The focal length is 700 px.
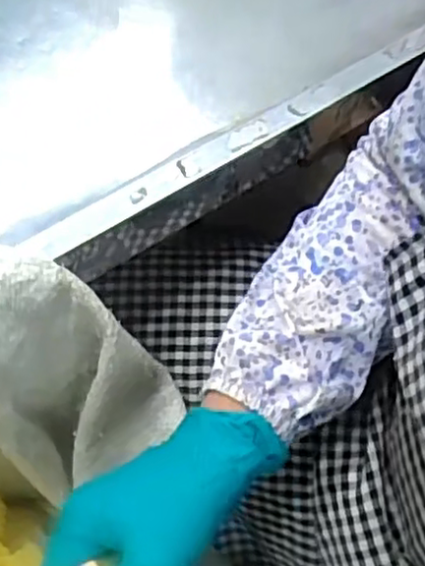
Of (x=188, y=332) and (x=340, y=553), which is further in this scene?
(x=188, y=332)

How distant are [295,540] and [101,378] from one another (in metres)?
0.191

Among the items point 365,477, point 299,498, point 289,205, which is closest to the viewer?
point 365,477

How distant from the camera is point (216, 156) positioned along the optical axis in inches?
15.96

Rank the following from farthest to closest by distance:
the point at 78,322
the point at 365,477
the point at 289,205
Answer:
the point at 289,205 > the point at 365,477 > the point at 78,322

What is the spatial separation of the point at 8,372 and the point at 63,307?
4.6 cm

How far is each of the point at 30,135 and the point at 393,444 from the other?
0.302 meters

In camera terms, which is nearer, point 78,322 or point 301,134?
point 78,322

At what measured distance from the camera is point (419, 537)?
0.396 m

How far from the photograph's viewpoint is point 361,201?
1.291 ft

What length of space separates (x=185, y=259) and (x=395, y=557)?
23.0 centimetres

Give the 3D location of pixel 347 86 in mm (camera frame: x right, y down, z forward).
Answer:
(83, -122, 449)

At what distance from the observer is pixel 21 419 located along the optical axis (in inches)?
15.31

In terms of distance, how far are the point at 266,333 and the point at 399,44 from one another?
0.222 meters

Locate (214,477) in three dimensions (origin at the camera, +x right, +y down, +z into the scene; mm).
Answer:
(1, 94, 337)

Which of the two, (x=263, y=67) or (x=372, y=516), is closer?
(x=372, y=516)

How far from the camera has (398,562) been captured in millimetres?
417

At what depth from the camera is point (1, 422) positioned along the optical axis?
1.235 feet

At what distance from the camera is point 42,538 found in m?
0.553

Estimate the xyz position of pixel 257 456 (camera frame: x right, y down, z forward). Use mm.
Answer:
(22, 86, 349)

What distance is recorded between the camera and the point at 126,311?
0.475 meters

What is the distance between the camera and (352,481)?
42.8cm

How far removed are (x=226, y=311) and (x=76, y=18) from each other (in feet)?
0.770
